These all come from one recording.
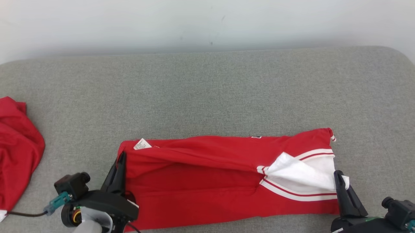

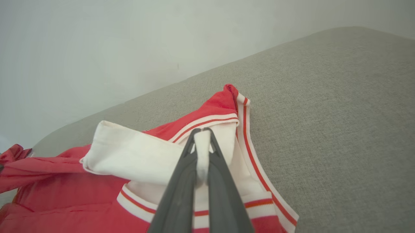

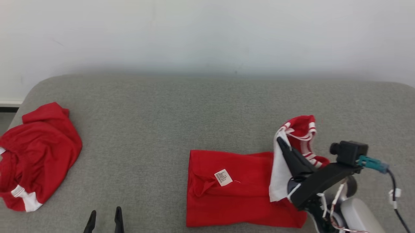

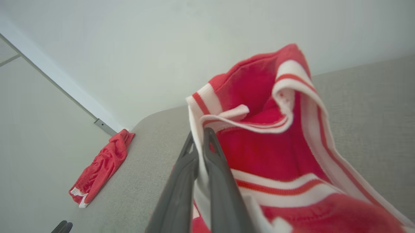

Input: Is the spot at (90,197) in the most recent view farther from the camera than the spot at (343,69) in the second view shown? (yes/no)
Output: Yes.
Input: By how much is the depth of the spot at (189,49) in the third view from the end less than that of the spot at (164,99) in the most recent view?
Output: 8.9 inches.
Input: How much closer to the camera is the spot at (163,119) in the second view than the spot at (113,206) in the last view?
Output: 3.3 inches.
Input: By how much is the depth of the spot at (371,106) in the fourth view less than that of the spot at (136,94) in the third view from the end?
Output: 16.5 inches.
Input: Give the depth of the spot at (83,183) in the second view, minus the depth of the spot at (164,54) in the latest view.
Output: -15.0 inches.
